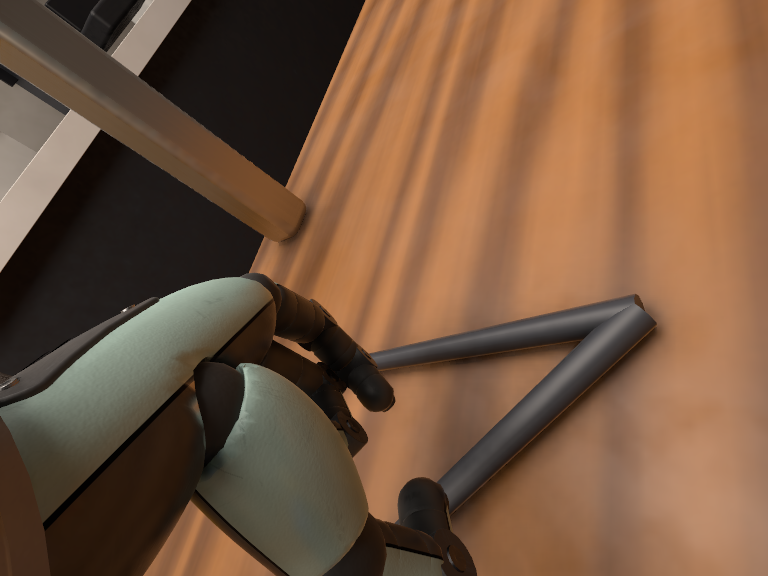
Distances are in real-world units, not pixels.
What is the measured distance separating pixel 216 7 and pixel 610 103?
7.926ft

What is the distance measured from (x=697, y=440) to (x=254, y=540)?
0.117m

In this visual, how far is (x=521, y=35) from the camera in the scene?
0.926 feet

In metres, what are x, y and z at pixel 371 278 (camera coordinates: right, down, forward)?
(-0.007, -0.006, 0.266)

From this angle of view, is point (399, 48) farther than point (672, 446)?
Yes

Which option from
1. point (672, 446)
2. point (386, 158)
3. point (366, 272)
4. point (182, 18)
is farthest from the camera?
point (182, 18)

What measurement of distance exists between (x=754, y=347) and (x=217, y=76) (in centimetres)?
232.0

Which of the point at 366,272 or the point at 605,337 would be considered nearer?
the point at 605,337

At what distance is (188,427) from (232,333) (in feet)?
0.082

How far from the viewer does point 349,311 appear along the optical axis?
0.265 m

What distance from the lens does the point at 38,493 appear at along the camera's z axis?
0.048 m

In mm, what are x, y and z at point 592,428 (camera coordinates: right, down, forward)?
(65, 44, 143)

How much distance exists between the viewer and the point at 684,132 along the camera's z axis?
6.74 inches

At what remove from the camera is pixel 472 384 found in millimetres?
182

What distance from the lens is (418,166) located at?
291 mm

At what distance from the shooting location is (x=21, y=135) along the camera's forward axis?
4029 mm

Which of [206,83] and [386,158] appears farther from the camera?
[206,83]

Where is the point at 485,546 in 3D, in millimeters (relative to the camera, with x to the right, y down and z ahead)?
(33, 84, 148)

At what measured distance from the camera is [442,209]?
9.90 inches

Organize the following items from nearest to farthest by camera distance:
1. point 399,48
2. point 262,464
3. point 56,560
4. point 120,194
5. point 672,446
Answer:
point 56,560, point 262,464, point 672,446, point 399,48, point 120,194

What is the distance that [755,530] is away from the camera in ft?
0.352

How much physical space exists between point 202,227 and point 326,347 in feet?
6.274

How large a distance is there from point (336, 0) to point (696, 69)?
3012 mm
